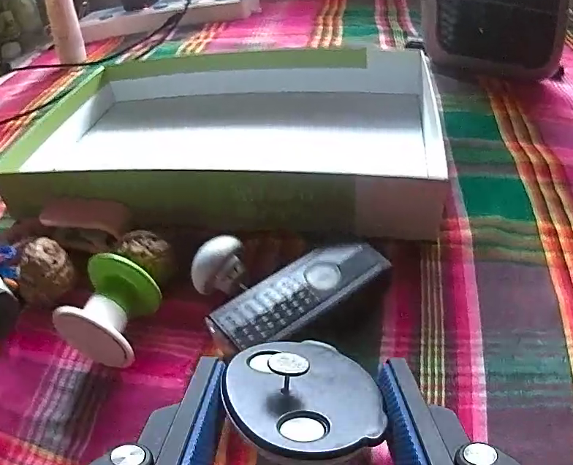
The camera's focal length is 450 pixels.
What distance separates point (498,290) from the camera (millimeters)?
170
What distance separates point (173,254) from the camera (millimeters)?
181
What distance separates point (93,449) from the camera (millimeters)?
135
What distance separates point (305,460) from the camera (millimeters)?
88
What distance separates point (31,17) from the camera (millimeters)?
542
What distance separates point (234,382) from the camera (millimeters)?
107
